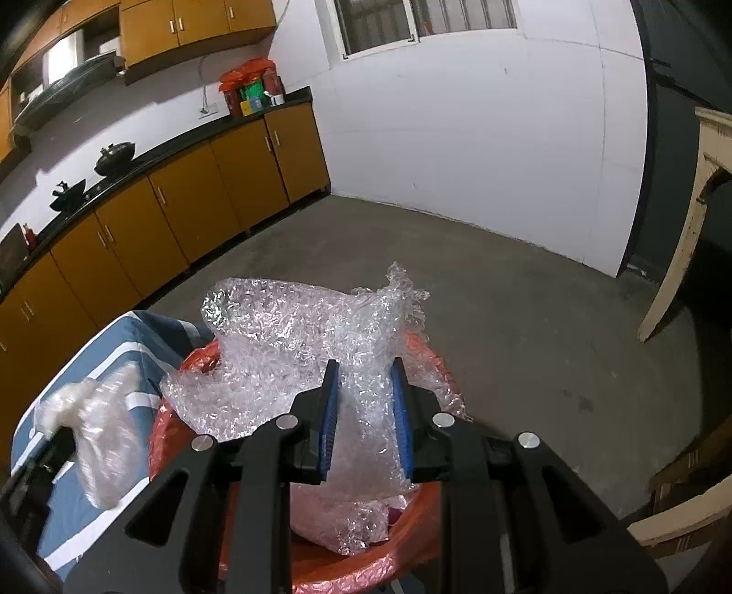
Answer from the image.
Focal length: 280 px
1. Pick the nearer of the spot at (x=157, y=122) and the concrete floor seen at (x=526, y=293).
the concrete floor seen at (x=526, y=293)
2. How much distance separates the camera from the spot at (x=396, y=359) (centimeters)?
11 centimeters
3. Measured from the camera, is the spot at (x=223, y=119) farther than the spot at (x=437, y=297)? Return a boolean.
true
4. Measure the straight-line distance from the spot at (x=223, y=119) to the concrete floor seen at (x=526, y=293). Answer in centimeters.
231 centimeters
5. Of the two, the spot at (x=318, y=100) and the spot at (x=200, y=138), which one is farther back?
the spot at (x=318, y=100)
